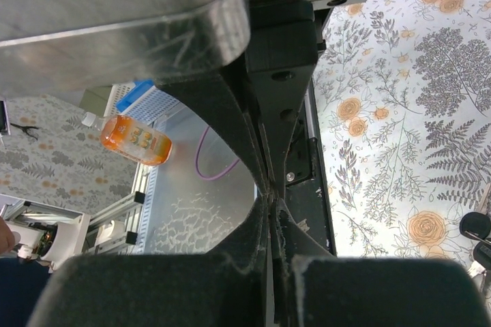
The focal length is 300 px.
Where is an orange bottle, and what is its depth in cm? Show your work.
Pixel: (134, 139)
Opposite edges: (118, 153), (134, 119)
Span in the image = √((134 - 118)² + (153 - 119)²) = 38 px
Physical span ≈ 8.7 cm
Depth = focal length · physical span / span in the image = 300 · 8.7 / 38 = 68.7 cm
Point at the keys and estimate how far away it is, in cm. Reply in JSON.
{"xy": [485, 247], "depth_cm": 27.9}
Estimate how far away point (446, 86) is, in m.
0.379
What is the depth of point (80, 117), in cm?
203.0
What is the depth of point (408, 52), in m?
0.435
